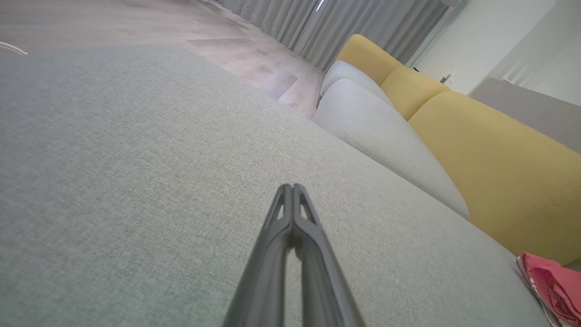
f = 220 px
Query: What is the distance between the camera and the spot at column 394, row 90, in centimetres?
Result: around 205.6 centimetres
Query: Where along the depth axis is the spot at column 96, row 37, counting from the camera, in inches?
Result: around 36.7 inches
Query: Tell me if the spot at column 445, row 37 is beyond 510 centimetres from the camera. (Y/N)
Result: N
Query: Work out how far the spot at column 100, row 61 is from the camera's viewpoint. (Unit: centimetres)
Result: around 25.0 centimetres
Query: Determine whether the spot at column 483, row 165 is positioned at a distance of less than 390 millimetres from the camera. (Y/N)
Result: N
